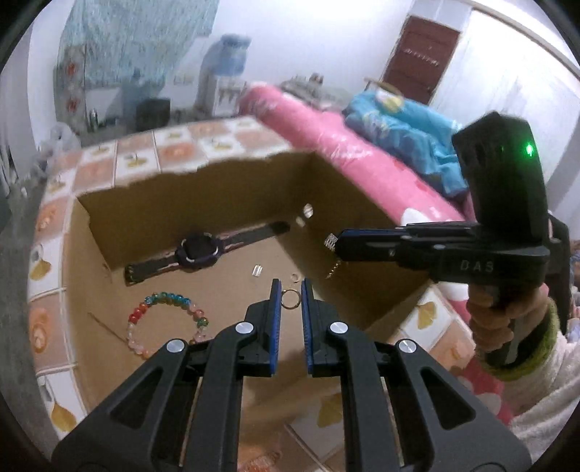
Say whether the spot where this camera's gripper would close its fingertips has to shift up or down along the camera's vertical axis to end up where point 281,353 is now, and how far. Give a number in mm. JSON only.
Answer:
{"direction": "down", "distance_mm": 93}

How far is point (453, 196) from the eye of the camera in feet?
1.81

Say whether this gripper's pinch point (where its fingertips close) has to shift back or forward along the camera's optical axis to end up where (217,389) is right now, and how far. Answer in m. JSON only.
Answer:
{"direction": "back", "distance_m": 0.082}

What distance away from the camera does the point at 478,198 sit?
0.13 m

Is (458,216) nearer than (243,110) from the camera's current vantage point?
Yes

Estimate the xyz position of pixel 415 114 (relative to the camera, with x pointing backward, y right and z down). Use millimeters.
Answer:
(-646, 457, -428)

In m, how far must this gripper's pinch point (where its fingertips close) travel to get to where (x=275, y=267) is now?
0.15

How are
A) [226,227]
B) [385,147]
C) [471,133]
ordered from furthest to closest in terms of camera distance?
[385,147]
[226,227]
[471,133]

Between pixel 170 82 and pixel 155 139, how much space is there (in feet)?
5.11

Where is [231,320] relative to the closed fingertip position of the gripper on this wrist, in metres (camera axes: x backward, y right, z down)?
(-0.088, -0.064, 0.060)

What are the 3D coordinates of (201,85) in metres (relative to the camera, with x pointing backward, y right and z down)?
(-1.538, -0.802, -1.288)

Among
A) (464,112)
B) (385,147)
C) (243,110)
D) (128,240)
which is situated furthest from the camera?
(464,112)

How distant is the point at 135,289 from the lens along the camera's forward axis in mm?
202

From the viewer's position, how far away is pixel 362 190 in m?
0.25

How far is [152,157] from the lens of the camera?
37.1cm

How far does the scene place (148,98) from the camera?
50.87 inches

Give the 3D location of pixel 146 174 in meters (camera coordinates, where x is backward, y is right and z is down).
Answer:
(-0.333, -0.264, -0.103)

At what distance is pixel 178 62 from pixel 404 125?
1.78 meters

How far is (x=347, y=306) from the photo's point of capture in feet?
0.88

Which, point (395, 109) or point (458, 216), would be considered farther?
point (395, 109)

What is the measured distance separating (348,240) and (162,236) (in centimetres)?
20.7

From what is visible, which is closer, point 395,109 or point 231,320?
point 231,320

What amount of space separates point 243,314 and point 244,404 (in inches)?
3.93

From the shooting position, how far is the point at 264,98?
2.258ft

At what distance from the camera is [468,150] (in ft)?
0.43

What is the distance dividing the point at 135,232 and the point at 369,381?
0.25 m

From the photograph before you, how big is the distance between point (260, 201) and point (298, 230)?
0.247ft
